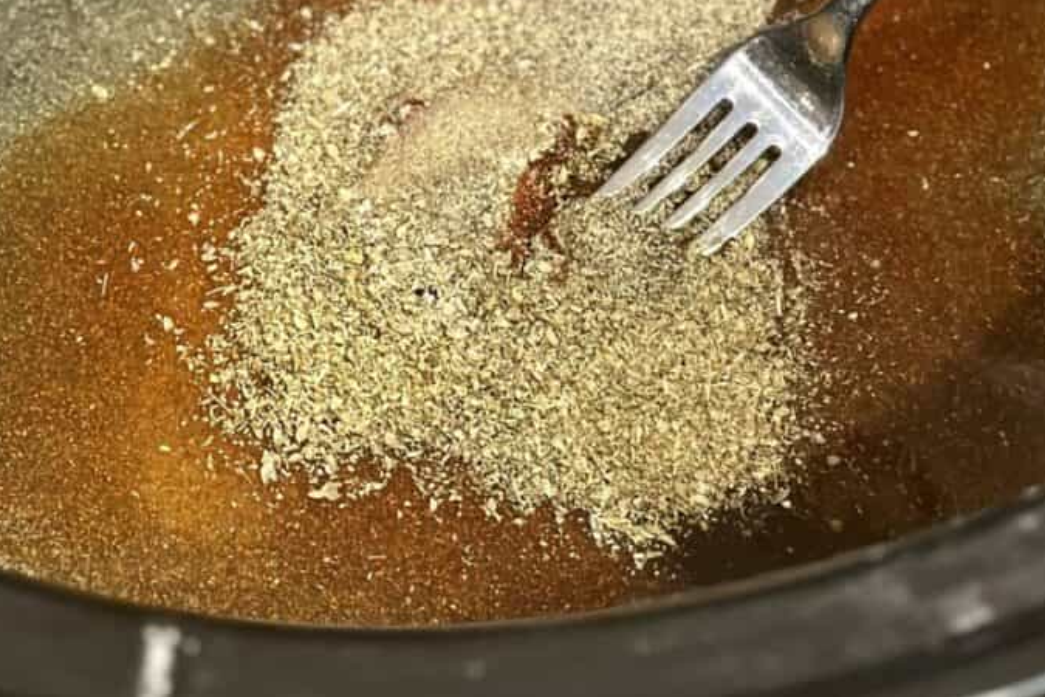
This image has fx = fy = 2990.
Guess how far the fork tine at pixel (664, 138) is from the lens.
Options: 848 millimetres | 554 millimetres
554 millimetres
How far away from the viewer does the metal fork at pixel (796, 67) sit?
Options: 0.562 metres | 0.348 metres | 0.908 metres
0.562 metres
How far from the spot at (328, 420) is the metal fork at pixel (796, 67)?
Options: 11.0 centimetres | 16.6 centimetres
11.0 centimetres
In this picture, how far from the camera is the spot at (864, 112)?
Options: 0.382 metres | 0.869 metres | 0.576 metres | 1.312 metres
0.576 metres
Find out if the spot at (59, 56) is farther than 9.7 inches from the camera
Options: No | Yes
Yes
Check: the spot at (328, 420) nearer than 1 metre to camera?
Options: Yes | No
Yes
